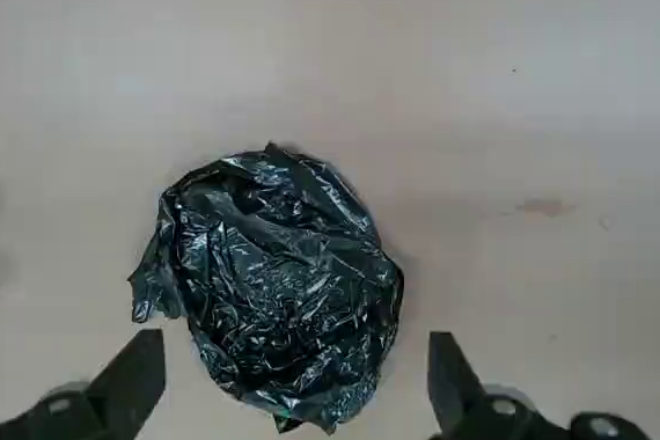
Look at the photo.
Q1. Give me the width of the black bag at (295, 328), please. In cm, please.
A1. 36.6

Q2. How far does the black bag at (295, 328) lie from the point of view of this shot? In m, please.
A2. 0.644

